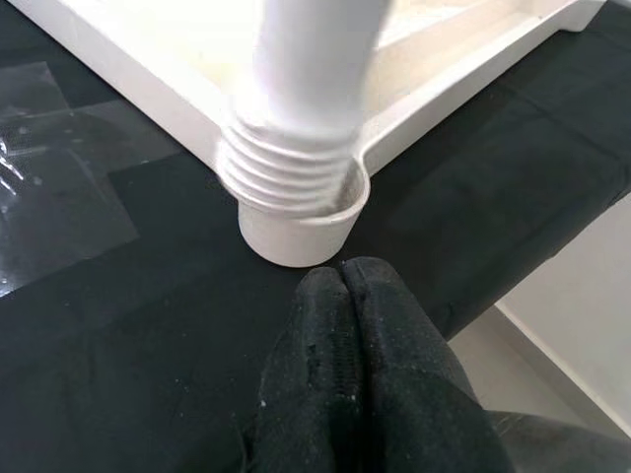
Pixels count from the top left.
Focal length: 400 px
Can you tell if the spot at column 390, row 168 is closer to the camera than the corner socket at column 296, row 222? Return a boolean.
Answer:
false
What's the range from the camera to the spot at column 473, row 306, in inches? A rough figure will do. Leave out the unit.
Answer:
7
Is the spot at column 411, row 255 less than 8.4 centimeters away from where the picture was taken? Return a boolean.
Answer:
false
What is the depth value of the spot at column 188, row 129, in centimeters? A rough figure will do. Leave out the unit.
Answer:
19
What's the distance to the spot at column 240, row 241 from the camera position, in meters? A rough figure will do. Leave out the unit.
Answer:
0.17
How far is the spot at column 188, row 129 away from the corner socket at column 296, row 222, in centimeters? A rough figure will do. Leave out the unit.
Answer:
8
